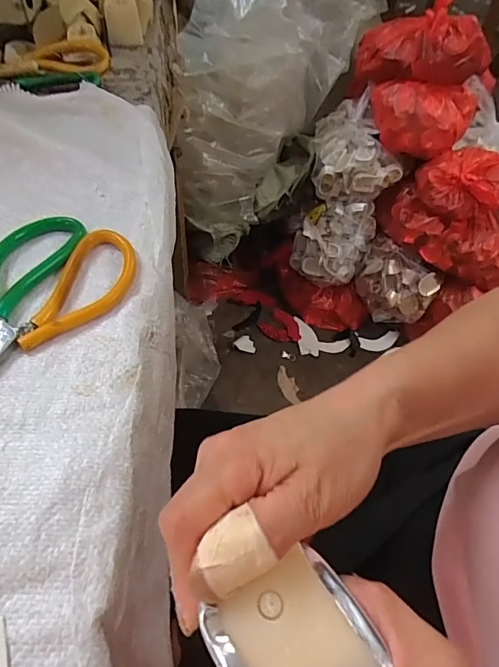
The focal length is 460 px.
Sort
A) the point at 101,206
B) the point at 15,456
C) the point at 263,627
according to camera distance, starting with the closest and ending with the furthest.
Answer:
the point at 263,627 → the point at 15,456 → the point at 101,206

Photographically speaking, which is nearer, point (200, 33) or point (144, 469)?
point (144, 469)

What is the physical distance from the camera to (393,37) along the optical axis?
3.154 feet

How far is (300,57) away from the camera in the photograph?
3.002 ft

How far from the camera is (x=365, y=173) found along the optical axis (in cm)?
102.0

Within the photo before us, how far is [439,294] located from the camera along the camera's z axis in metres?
1.08

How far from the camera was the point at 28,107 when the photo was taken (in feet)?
1.43

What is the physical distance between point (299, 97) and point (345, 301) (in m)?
0.48

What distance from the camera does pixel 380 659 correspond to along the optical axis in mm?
155

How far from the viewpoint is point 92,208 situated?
375mm

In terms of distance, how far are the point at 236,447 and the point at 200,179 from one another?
34.36 inches

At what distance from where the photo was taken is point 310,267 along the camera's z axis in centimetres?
109.9

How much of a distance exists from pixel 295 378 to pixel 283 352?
3.06 inches

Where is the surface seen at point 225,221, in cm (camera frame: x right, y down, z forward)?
(-5.4, -24.9, 102.5)

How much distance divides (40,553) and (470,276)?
1.06m

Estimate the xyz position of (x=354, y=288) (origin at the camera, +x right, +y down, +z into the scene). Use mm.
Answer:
(267, -114, 1159)

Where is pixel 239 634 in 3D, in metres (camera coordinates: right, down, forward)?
(-0.004, 0.103, 0.156)

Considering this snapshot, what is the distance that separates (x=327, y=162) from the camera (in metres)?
1.04

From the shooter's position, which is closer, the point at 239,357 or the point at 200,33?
the point at 200,33

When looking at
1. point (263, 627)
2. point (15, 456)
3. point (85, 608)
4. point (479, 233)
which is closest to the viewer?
point (263, 627)

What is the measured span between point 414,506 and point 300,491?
20.3 centimetres

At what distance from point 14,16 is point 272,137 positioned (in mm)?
578

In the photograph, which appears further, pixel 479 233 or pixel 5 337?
pixel 479 233
